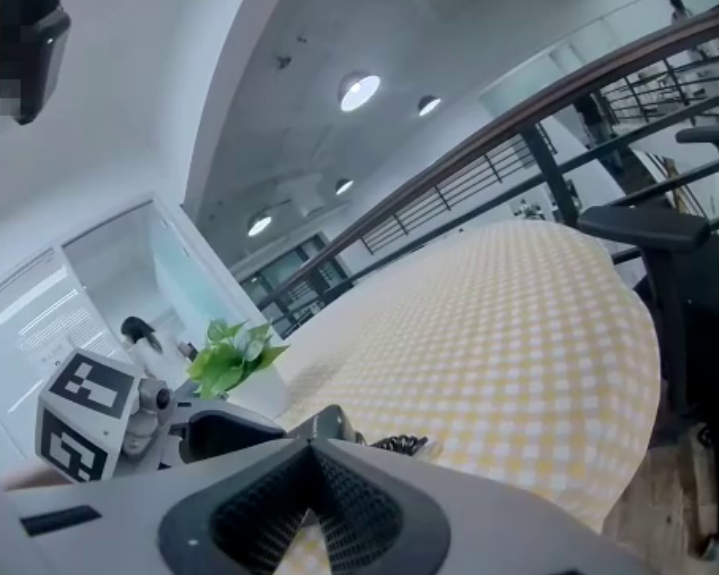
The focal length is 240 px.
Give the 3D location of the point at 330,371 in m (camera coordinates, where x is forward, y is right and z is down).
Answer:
(0.430, -0.053, 0.158)

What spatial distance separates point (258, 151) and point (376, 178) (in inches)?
150.65

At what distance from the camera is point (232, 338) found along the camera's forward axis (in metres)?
0.38

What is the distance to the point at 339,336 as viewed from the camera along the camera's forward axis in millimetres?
581

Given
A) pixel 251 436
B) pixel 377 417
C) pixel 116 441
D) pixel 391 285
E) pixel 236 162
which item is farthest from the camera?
pixel 236 162

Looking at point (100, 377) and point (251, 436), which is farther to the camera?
point (251, 436)

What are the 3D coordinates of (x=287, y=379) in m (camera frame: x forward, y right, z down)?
(0.528, -0.170, 0.222)

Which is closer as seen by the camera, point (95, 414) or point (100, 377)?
point (95, 414)

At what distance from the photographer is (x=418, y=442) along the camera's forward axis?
0.587 ft

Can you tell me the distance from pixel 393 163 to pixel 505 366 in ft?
22.86

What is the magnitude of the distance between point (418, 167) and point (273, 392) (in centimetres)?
670.7

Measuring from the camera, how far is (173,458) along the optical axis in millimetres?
113

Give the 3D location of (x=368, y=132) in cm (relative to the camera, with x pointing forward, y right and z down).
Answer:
(505.6, 29.9, -348.5)

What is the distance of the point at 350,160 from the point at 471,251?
19.923 feet

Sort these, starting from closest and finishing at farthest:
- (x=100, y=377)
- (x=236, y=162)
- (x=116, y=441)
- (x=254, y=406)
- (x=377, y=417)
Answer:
1. (x=116, y=441)
2. (x=100, y=377)
3. (x=377, y=417)
4. (x=254, y=406)
5. (x=236, y=162)

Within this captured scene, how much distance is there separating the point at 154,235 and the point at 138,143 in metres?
1.03

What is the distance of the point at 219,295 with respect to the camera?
69.61 inches

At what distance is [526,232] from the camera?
1.472ft

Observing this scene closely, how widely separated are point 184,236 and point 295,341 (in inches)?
64.71

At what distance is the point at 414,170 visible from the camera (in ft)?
19.95

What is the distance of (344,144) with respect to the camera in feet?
17.01

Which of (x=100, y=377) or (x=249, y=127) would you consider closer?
(x=100, y=377)

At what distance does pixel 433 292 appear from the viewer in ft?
1.57
